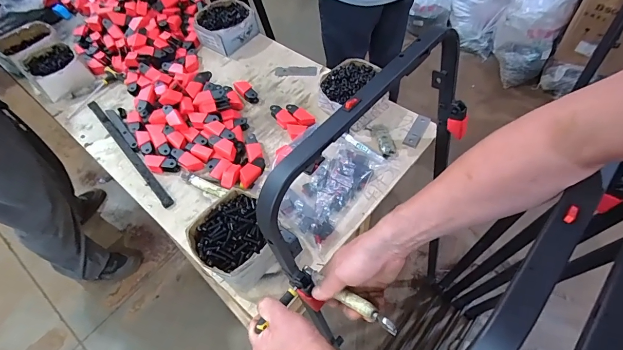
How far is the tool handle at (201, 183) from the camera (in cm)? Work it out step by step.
Edge pixels: (180, 174), (225, 194)
Real size: about 11.1 cm
Size in pixels = sqrt((225 - 180)^2 + (194 - 174)^2) = 49 px
Focal length: about 350 px
Distance = focal length * real size / size in pixels = 350 * 11.1 / 49 = 79.3 cm
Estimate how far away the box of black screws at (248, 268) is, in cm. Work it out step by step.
Edge pixels: (203, 211), (266, 274)
Real size: about 16.8 cm
Size in pixels = sqrt((266 - 203)^2 + (274 - 211)^2) = 89 px
Distance = focal length * real size / size in pixels = 350 * 16.8 / 89 = 66.1 cm
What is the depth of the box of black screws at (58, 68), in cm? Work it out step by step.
Edge pixels: (39, 49), (75, 92)
Real size: about 16.0 cm
Size in pixels = sqrt((75 - 39)^2 + (92 - 49)^2) = 56 px
Distance = focal length * real size / size in pixels = 350 * 16.0 / 56 = 100.0 cm
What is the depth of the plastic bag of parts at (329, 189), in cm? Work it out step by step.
Edge pixels: (370, 149), (297, 237)
Real size: about 24.8 cm
Size in pixels = sqrt((370 - 297)^2 + (237 - 149)^2) = 114 px
Distance = focal length * real size / size in pixels = 350 * 24.8 / 114 = 76.1 cm
